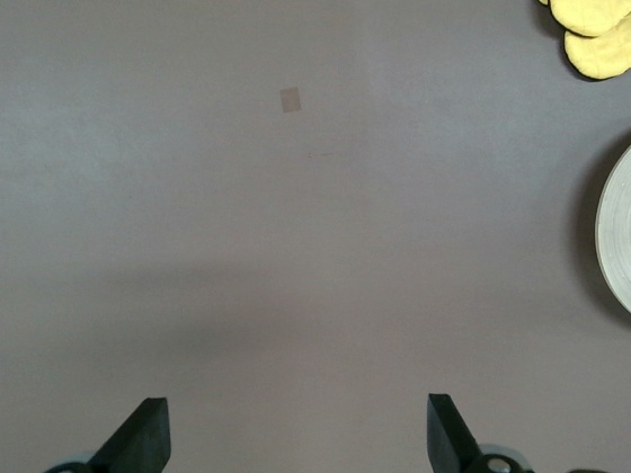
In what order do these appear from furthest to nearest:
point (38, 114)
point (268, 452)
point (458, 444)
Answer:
1. point (268, 452)
2. point (38, 114)
3. point (458, 444)

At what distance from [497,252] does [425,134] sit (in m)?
0.18

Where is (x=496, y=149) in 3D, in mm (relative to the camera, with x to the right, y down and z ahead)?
(235, -114, 560)

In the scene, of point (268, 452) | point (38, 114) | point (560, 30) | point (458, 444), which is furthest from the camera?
point (268, 452)

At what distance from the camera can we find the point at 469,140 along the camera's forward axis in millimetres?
560

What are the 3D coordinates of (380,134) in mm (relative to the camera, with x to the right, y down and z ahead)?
(84, -132, 565)

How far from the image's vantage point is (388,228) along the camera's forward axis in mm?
579

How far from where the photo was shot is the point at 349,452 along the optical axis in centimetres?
62.3

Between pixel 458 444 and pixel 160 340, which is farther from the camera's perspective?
pixel 160 340

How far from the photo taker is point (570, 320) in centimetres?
58.3

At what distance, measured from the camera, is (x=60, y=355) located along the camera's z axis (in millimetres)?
625

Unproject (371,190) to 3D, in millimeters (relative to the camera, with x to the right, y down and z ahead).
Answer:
(74, -60, 574)

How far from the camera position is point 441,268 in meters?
0.58

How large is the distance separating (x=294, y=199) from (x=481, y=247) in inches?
10.13

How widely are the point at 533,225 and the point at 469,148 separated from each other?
0.444ft

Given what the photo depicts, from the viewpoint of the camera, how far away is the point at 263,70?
561 mm

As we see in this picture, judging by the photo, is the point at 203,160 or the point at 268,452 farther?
the point at 268,452

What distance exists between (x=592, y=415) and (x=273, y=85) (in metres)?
0.63

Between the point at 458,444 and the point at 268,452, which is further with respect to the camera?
the point at 268,452

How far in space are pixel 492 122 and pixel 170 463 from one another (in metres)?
0.66

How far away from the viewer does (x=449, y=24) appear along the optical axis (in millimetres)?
543

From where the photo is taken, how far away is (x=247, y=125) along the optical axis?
22.49 inches

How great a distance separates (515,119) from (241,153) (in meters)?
0.36
